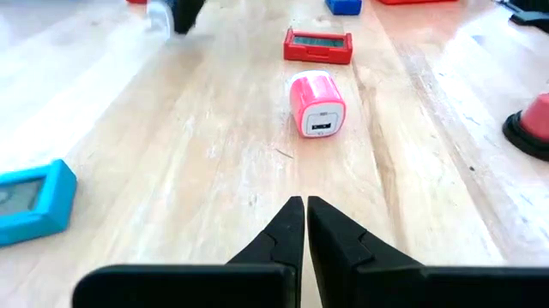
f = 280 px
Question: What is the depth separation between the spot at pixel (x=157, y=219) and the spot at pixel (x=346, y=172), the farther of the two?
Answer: That's about 2.3 cm.

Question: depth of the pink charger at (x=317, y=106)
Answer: Roughly 16.3 cm from the viewpoint.

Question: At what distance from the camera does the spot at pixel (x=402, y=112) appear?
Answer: 20.4 cm.

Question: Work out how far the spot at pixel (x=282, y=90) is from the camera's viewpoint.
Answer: It's roughly 22.3 cm from the lens.

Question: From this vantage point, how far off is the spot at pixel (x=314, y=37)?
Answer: 26.7 cm from the camera.

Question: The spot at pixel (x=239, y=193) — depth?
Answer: Roughly 14.9 cm from the viewpoint.

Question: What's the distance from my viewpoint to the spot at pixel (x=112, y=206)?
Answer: Around 14.1 cm.

